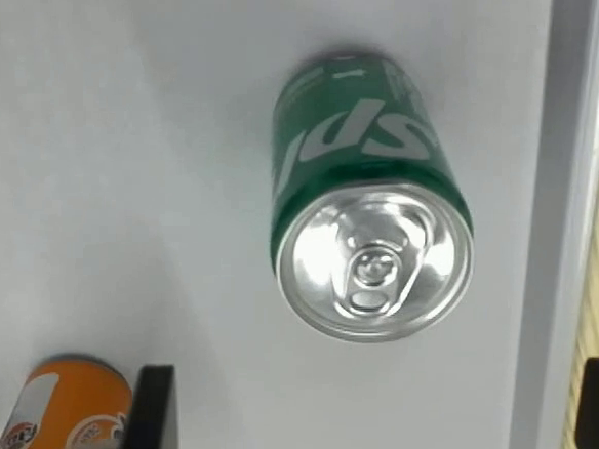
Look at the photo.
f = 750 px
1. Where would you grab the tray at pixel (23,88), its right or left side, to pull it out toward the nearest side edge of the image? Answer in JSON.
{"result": "left"}
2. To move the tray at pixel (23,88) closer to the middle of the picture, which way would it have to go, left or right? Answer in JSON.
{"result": "right"}
